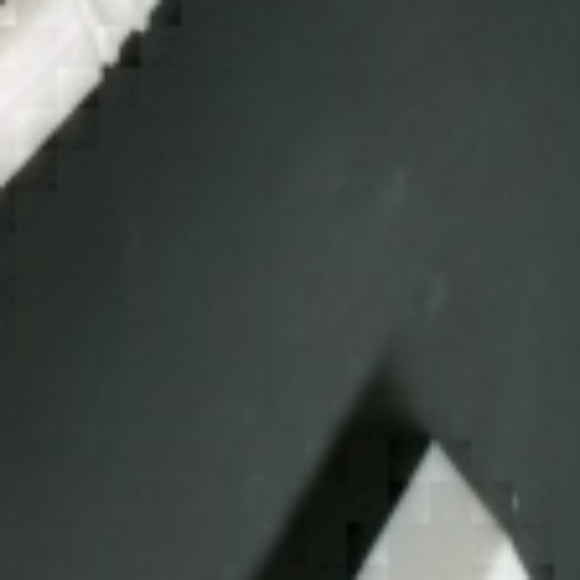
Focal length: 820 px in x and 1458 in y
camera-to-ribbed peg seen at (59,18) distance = 13.8 cm
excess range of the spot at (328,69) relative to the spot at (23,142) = 3.4 cm
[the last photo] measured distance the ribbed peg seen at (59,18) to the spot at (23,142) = 1.4 cm
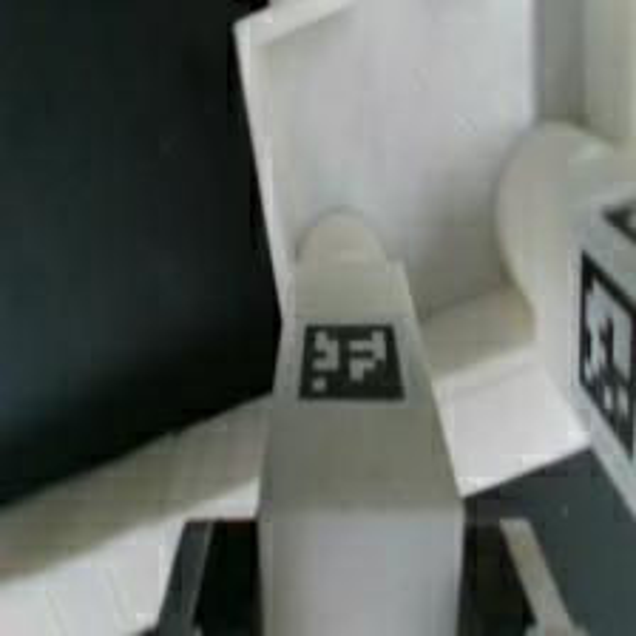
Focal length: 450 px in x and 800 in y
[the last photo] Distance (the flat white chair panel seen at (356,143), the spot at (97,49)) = 8.0 cm
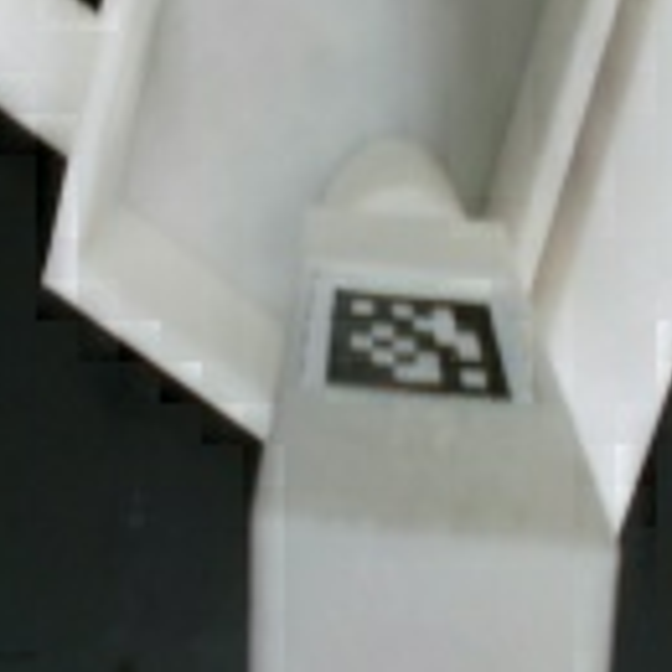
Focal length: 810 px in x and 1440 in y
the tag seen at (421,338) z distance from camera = 9.3 cm
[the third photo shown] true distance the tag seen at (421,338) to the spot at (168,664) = 10.2 cm
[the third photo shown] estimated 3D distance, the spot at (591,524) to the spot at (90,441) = 12.1 cm
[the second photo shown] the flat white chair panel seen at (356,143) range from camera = 14.3 cm
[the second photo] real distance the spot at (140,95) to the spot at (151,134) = 0.7 cm
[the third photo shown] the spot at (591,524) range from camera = 6.9 cm
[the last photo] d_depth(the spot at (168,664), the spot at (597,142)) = 4.6 cm
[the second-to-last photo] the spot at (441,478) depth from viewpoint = 6.6 cm
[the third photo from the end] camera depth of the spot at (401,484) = 19.4 cm
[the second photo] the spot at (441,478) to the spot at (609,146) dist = 8.9 cm
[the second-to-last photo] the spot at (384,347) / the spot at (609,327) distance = 4.9 cm
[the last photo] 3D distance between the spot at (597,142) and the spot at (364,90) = 4.4 cm
